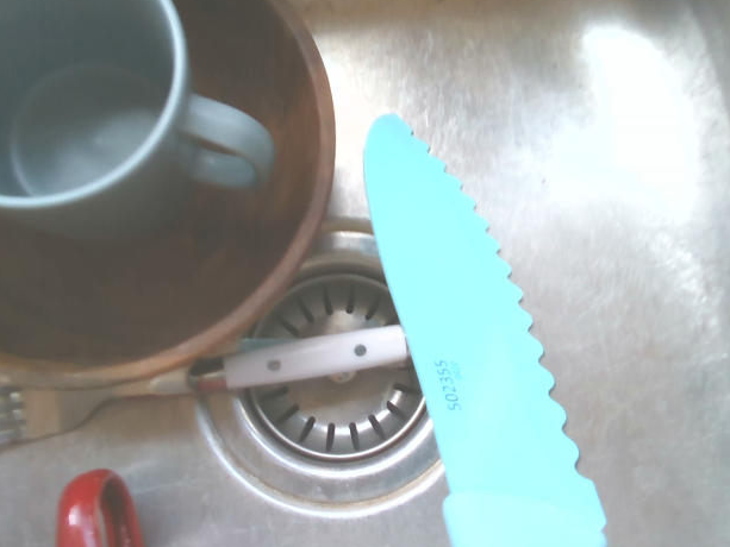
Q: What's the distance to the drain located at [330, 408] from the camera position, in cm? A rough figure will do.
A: 30 centimetres
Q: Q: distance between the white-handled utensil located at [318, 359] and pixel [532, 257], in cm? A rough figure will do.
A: 10 centimetres
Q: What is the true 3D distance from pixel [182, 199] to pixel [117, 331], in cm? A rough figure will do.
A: 5 centimetres
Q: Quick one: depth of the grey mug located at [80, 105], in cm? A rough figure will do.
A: 28 centimetres
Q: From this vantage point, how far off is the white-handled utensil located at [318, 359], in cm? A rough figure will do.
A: 28 centimetres
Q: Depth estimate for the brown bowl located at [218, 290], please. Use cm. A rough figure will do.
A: 27 centimetres
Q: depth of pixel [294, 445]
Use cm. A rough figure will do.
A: 29 centimetres
